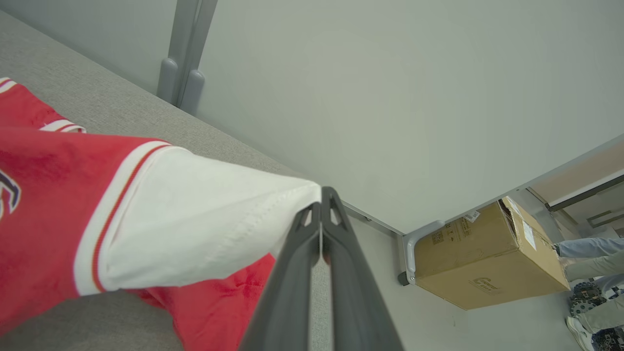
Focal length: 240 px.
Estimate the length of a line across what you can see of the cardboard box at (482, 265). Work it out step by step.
Actual span: about 45.0 cm
Endpoints: (425, 288), (548, 239)
Apparent span = sqrt((548 - 425)^2 + (288 - 239)^2) = 132 px
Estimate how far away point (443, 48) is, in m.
0.463
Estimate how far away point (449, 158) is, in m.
0.631
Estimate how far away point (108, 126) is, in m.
0.244
